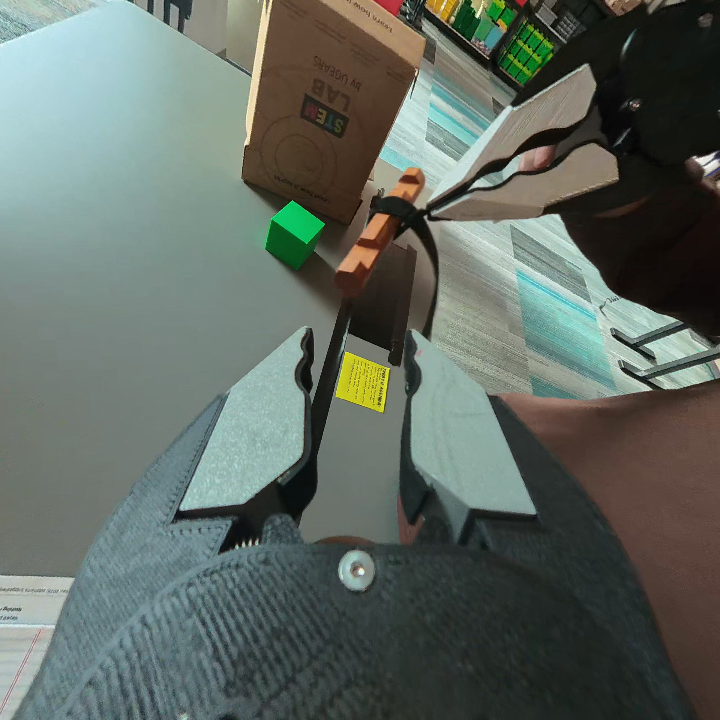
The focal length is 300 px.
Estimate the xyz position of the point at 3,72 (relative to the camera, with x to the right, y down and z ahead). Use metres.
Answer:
(-0.487, -0.394, 0.413)

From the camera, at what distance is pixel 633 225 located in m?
0.25

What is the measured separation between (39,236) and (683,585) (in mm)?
640

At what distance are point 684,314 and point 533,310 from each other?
2.16m

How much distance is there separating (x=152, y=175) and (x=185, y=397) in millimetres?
349

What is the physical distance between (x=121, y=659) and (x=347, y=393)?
0.40m

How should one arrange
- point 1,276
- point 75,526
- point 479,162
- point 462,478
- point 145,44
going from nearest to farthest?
point 462,478, point 479,162, point 75,526, point 1,276, point 145,44

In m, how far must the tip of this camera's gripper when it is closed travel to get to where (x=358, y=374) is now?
0.31

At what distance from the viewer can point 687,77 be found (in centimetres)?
15.3

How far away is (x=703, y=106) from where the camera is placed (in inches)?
6.10

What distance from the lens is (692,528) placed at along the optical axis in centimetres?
17.9

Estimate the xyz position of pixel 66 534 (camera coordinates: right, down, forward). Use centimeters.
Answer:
(-25.5, 15.2, 26.2)

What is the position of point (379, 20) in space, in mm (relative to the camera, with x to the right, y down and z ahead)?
(26, -443, 394)

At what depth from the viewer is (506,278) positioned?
7.307 ft

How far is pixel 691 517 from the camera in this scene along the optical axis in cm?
18.2

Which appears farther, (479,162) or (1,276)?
(1,276)

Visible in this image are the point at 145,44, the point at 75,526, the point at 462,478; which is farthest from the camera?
the point at 145,44

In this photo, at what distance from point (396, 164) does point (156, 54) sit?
201.4 centimetres

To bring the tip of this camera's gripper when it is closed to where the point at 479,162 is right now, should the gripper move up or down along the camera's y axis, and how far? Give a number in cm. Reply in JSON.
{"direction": "up", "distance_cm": 9.8}

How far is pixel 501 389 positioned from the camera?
1.70m

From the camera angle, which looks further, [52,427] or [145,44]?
[145,44]

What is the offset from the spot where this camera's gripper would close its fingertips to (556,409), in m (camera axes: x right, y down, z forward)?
(0.208, 0.067, 0.167)

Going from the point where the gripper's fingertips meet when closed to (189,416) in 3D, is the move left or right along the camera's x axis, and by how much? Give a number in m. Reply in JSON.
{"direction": "left", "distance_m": 0.192}

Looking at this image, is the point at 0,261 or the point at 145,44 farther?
the point at 145,44

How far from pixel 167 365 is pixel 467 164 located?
1.172 feet

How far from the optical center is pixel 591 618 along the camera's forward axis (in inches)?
1.87

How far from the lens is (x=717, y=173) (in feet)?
9.17
